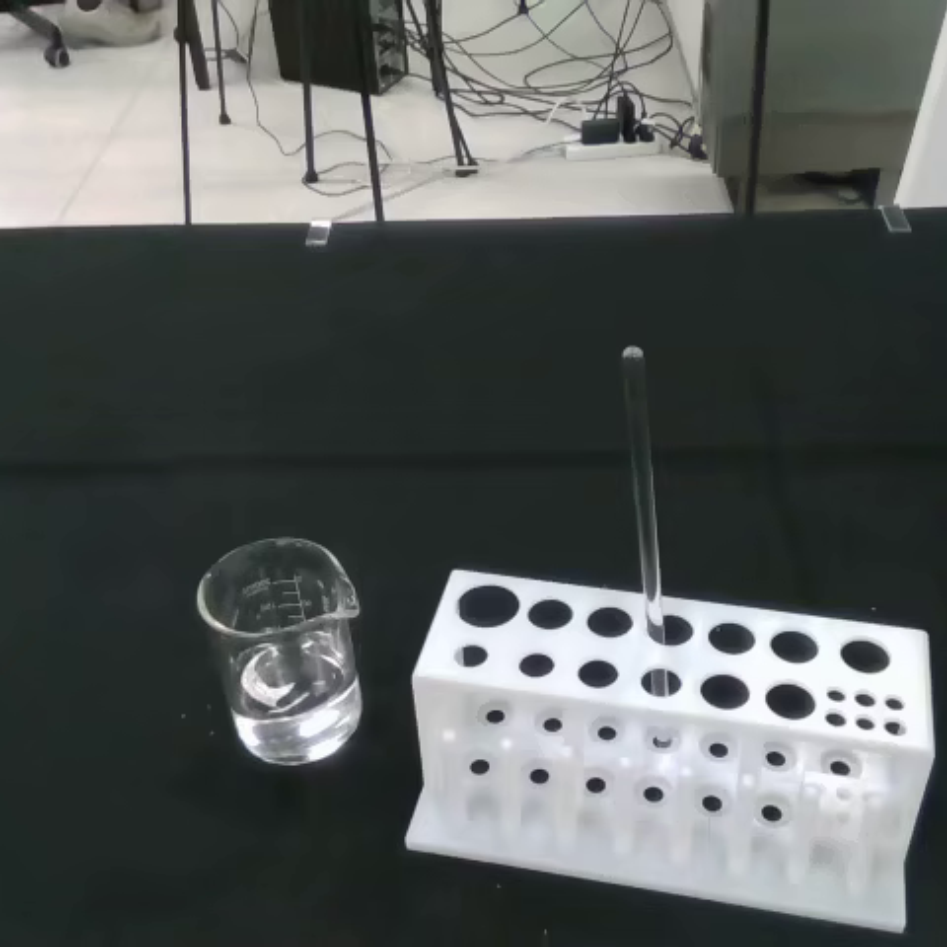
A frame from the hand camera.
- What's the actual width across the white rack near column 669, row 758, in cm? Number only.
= 13.3
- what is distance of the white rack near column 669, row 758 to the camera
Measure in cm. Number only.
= 54.1
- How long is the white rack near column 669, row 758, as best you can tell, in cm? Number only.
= 22.7
